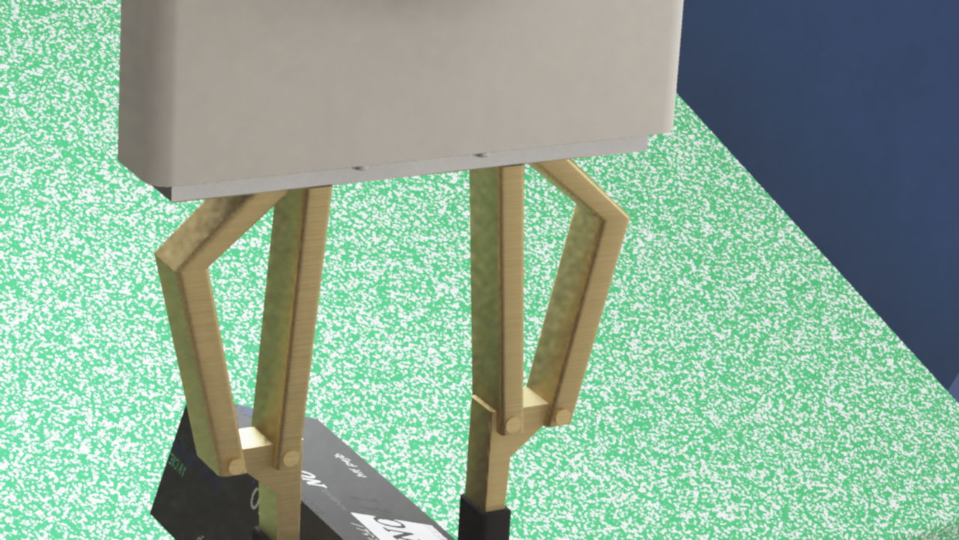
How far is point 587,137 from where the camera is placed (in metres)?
0.85

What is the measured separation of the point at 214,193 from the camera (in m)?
0.81

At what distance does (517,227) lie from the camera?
0.86 metres

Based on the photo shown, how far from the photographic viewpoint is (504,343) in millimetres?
867

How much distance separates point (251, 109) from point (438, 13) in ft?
0.17

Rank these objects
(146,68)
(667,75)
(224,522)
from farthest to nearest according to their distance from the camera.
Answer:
(224,522) > (667,75) > (146,68)

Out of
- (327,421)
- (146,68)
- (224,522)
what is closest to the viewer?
(146,68)

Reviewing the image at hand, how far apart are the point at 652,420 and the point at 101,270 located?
9.55 inches

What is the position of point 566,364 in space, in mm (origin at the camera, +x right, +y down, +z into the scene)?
(23, 25, 880)

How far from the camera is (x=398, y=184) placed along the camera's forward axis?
1.47m

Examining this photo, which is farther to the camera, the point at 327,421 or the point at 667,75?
the point at 327,421

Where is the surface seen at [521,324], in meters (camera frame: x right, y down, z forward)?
(0.011, 0.014, 0.867)

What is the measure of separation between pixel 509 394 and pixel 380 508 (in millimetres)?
58

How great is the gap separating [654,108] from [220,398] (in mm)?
135

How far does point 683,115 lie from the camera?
5.220 ft

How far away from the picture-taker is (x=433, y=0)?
2.680 feet

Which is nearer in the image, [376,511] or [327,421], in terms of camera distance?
[376,511]

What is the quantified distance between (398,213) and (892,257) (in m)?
0.50

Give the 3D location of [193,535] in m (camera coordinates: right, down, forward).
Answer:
(-0.080, 0.074, 0.934)

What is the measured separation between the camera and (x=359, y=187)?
57.62 inches

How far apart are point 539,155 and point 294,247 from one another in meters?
0.07

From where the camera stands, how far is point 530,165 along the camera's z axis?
86.4 centimetres
